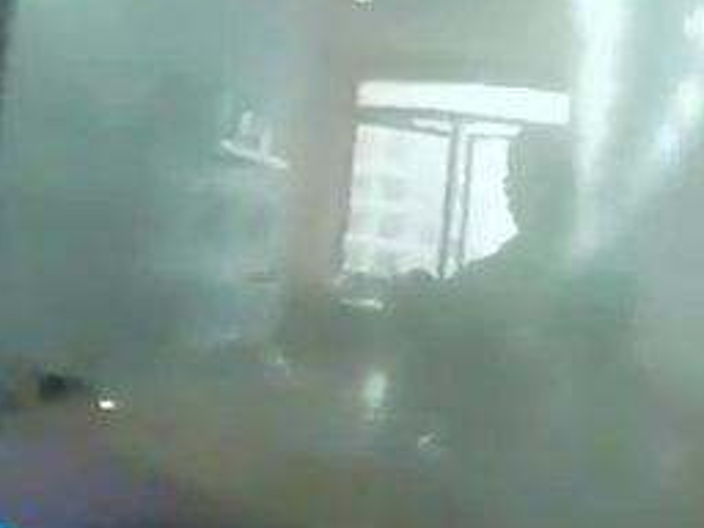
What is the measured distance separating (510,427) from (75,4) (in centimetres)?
57.2

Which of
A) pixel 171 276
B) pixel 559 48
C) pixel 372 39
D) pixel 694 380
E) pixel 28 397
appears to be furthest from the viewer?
pixel 28 397

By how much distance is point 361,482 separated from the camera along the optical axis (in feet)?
1.39

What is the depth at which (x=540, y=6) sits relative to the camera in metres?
0.38

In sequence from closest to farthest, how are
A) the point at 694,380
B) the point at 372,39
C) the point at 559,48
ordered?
the point at 694,380, the point at 559,48, the point at 372,39

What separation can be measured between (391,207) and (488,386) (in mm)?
140

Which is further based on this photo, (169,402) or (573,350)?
(169,402)

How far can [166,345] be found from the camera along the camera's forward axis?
485mm

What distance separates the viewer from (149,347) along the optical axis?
1.614ft

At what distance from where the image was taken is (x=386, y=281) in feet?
1.38

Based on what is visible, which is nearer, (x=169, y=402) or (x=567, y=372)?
(x=567, y=372)

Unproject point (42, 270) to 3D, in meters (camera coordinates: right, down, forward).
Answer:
(-0.315, -0.002, 0.543)

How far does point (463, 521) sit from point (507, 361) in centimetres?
12.0

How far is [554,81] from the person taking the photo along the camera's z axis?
377 millimetres

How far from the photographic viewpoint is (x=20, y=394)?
0.56m

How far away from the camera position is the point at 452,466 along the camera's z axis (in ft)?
1.30

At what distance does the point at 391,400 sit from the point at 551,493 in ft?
0.44

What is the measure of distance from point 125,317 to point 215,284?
0.10m

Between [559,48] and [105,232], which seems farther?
[105,232]

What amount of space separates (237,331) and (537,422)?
0.794ft

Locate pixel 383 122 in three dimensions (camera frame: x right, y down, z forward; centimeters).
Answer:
(2.6, -10.3, 42.0)

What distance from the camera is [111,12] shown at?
0.51 meters

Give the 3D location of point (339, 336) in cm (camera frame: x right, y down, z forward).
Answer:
(-0.9, 5.4, 43.1)
